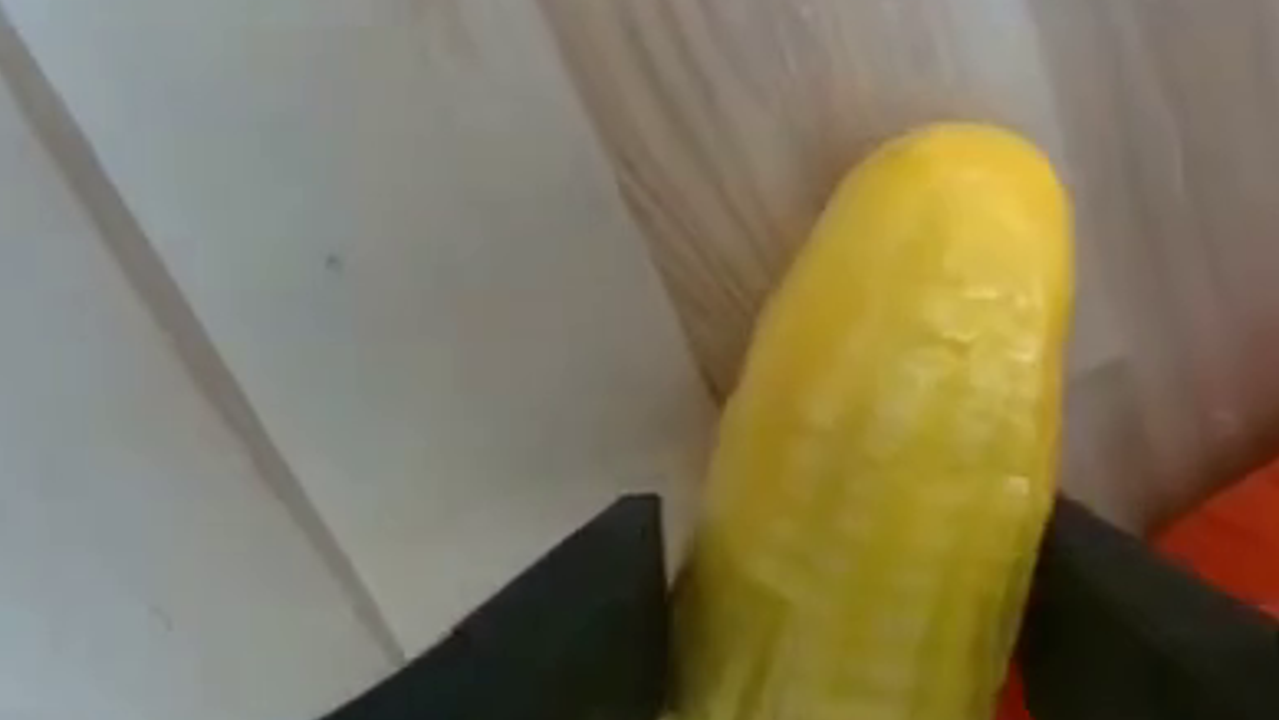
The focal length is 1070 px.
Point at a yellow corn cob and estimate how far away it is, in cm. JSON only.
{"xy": [886, 455], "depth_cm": 8.8}
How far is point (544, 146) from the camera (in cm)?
10.3
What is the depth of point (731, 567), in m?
0.093
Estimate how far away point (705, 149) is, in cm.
10.5
